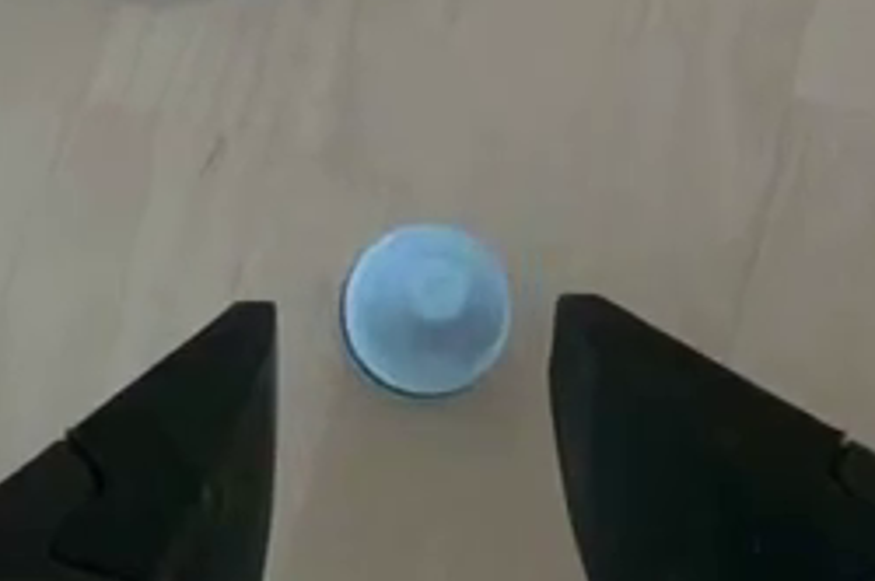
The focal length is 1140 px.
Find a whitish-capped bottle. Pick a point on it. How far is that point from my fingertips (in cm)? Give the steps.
Where the fingertips would meet: at (426, 359), depth ≈ 11.0 cm
Whitish-capped bottle: at (425, 306), depth ≈ 14.1 cm
Forward = object depth − fingertip depth = 14.1 − 11.0 = 3.1 cm
Right of the fingertips ≈ 0.3 cm
Down from the fingertips ≈ -0.1 cm
Straight-line distance = √(forward² + right² + down²) = √(3.1² + 0.3² + (-0.1)²) = 3.1 cm
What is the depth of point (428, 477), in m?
0.145
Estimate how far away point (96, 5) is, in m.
0.162
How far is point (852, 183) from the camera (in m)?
0.149
